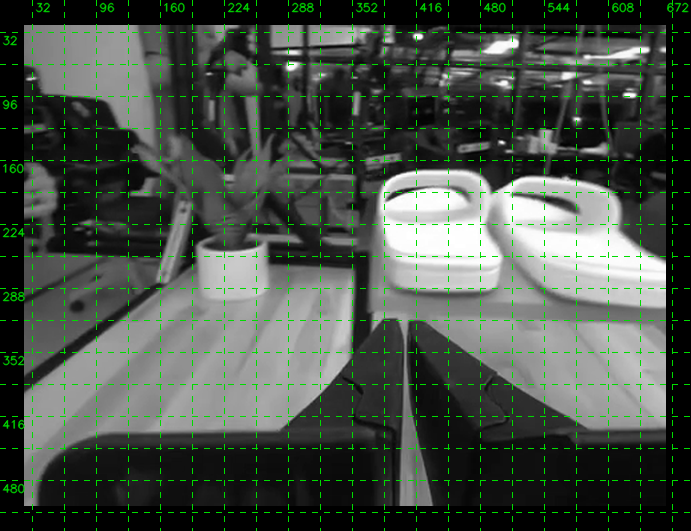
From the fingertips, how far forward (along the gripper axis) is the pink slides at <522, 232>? 238 mm.
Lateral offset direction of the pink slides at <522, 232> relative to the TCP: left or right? Right.
